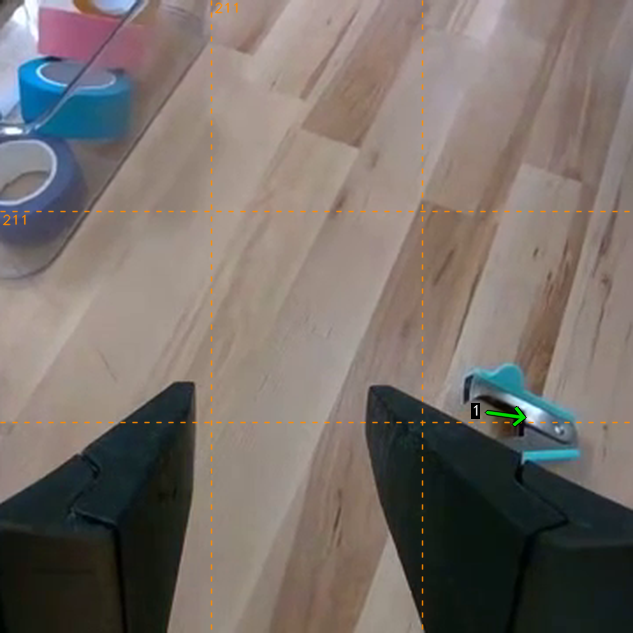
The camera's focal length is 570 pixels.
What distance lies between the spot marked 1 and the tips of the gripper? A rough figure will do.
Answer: 189 mm
